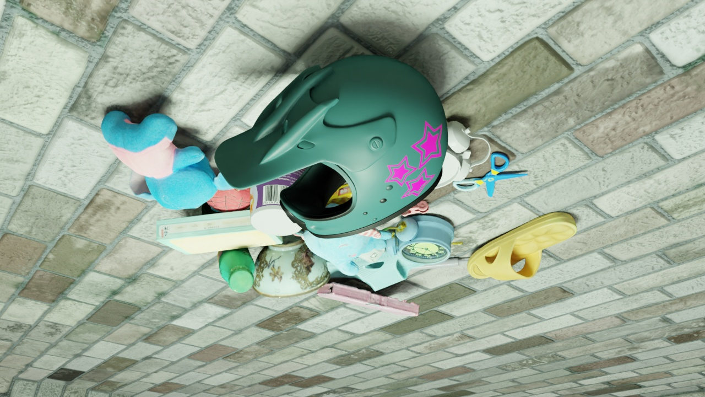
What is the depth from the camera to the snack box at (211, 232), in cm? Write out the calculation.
Edge pixels: (156, 224), (282, 241)
Actual size across the line of sight ≈ 23.1 cm
Apparent size = √((282 - 156)² + (241 - 224)²) = 127 px
Focal length ≈ 510 px
Depth = focal length · actual size / apparent size = 510 · 23.1 / 127 = 92.8 cm
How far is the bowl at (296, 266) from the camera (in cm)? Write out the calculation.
Edge pixels: (254, 275), (330, 275)
Actual size across the line of sight ≈ 15.5 cm
Apparent size = 330 - 254 = 76 px
Depth = focal length · actual size / apparent size = 510 · 15.5 / 76 = 104.0 cm
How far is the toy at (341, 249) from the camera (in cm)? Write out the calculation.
Edge pixels: (302, 235), (390, 237)
Actual size across the line of sight ≈ 16.3 cm
Apparent size = √((390 - 302)² + (237 - 235)²) = 88 px
Depth = focal length · actual size / apparent size = 510 · 16.3 / 88 = 94.5 cm
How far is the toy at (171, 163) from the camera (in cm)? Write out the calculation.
Edge pixels: (114, 110), (195, 208)
Actual size across the line of sight ≈ 19.5 cm
Apparent size = √((195 - 114)² + (208 - 110)²) = 127 px
Depth = focal length · actual size / apparent size = 510 · 19.5 / 127 = 78.3 cm
